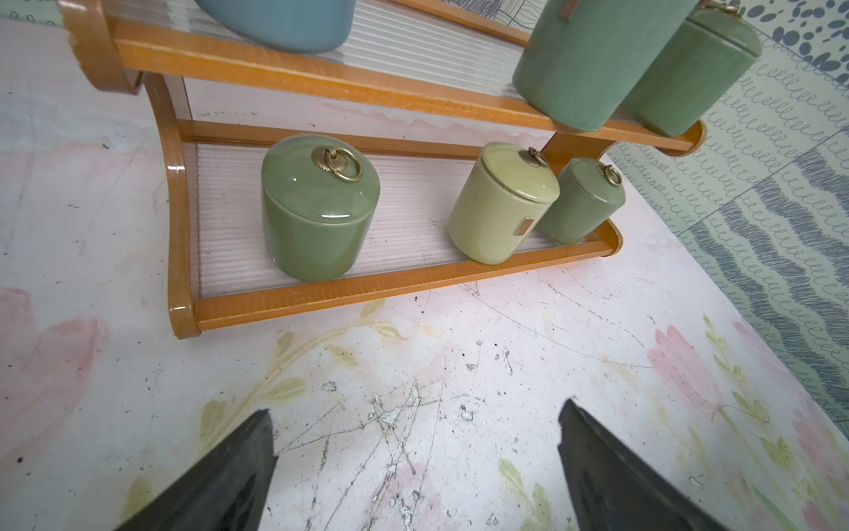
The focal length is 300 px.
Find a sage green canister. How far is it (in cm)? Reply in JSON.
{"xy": [319, 178], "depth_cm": 17.9}
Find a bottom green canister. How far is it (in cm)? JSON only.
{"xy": [590, 198], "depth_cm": 32.5}
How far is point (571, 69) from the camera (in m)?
0.188
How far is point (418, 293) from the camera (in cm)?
28.9
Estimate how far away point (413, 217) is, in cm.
33.4
